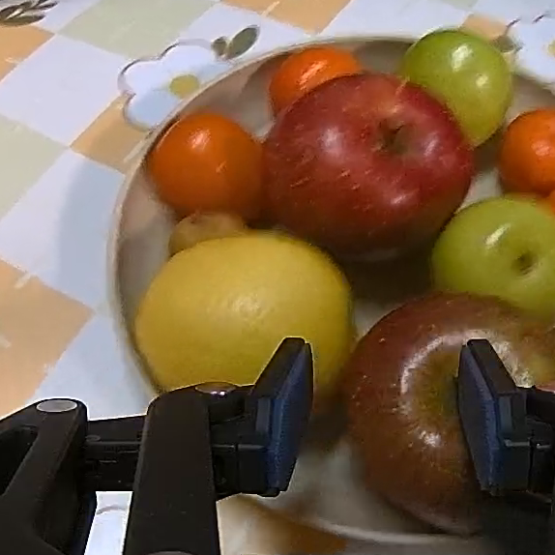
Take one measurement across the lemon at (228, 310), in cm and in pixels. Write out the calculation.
Physical span ≈ 5.9 cm
Endpoints: (138, 306), (351, 317)
Span in the image = √((351 - 138)² + (317 - 306)²) = 213 px
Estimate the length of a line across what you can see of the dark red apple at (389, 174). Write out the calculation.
Physical span ≈ 6.3 cm
Endpoints: (274, 123), (460, 206)
Span in the image = √((460 - 274)² + (206 - 123)²) = 204 px
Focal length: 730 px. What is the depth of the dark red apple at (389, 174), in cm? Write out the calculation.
Distance = focal length × physical span / span in the image = 730 × 6.3 / 204 = 22.5 cm
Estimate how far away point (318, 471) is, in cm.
20.2
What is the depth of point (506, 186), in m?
0.278
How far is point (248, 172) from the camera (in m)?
0.234
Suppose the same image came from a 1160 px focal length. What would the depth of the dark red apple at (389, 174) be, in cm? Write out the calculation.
Distance = focal length × physical span / span in the image = 1160 × 6.3 / 204 = 35.8 cm
